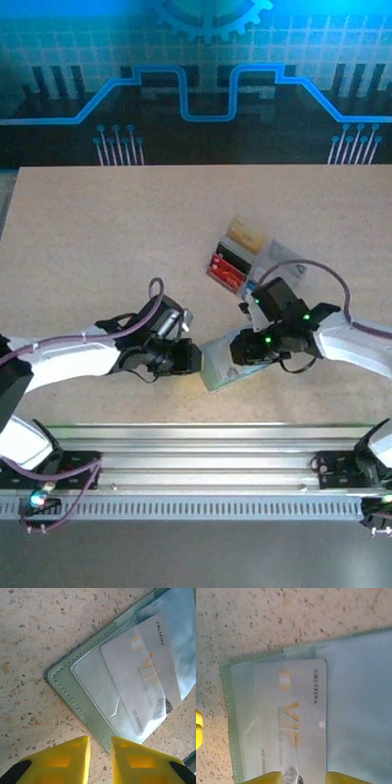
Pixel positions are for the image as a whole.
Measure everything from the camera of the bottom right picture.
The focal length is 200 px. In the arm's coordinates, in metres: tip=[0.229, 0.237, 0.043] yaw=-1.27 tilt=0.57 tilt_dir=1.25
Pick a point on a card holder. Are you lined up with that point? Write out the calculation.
Card holder: at (381, 715)
Where the gripper would land: (325, 760)
Gap right in the image ≈ 0.030 m
Gap up in the image ≈ 0.028 m
Image right, in the arm's axes = (cos(yaw), sin(yaw)) = (cos(-1.27), sin(-1.27)) = (0.296, -0.955)
Image up, in the arm's axes = (-sin(yaw), cos(yaw)) = (0.955, 0.296)
Move = gap right × image right + gap up × image up = 0.030 × (0.296, -0.955) + 0.028 × (0.955, 0.296) = (0.036, -0.020) m
New position = tip + move = (0.229, 0.237) + (0.036, -0.020) = (0.265, 0.217) m
Distance to move = √(0.036² + (-0.020)²) = 0.041 m
Lined up (within 0.02 m)? 0.041 ≥ 0.02, so no
